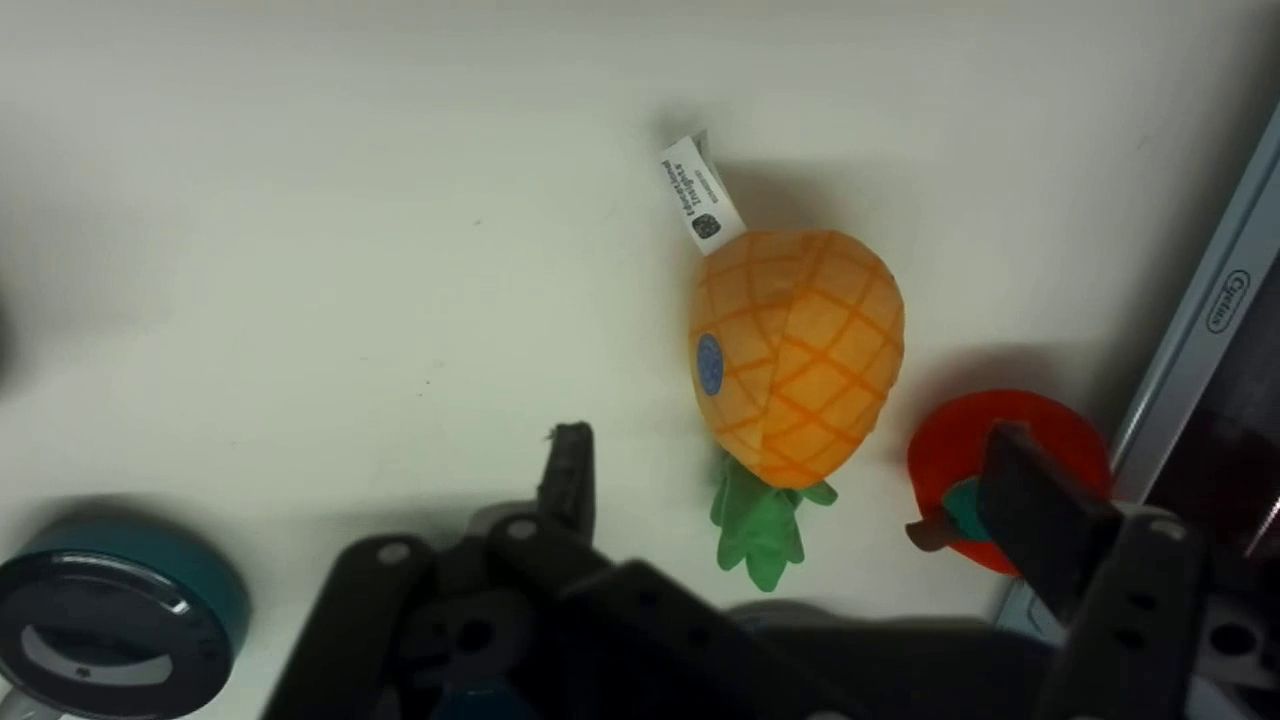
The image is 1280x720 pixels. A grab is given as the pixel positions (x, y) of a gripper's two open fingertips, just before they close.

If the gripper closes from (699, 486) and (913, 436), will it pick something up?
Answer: No

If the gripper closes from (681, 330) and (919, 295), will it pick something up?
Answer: Yes

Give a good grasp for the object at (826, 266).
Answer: [[682, 382], [914, 302]]

